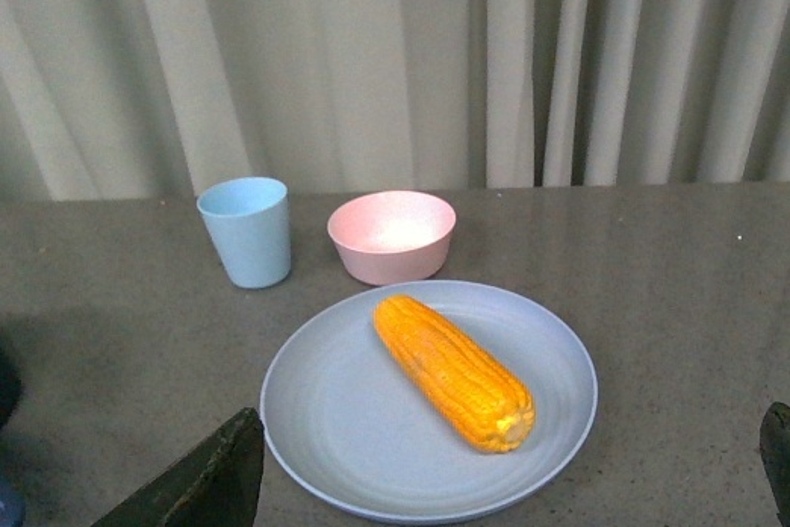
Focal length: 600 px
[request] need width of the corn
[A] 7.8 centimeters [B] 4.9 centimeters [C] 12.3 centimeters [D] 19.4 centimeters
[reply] [B]
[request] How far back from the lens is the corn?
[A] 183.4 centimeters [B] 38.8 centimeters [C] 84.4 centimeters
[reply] [B]
